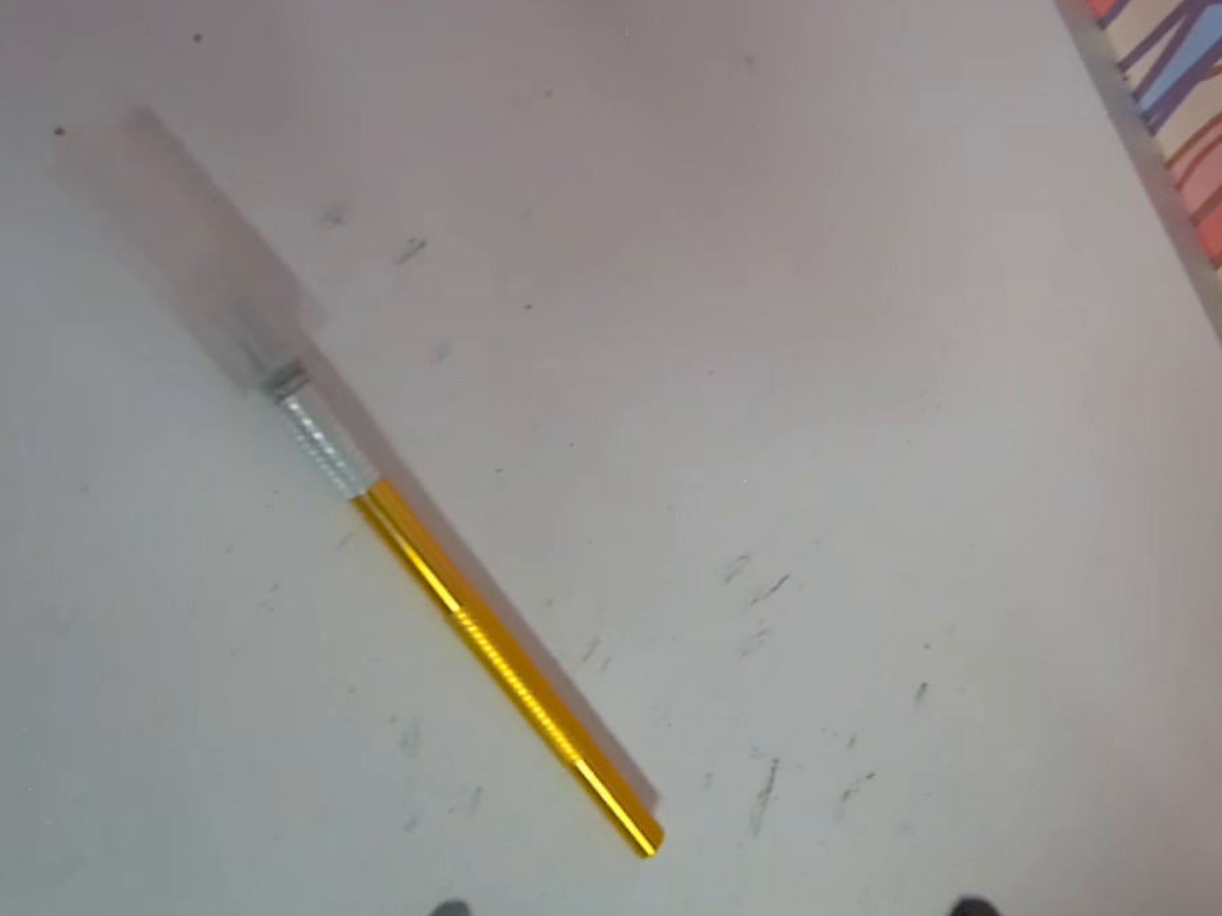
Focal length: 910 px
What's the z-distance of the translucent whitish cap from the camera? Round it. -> 0.15 metres.
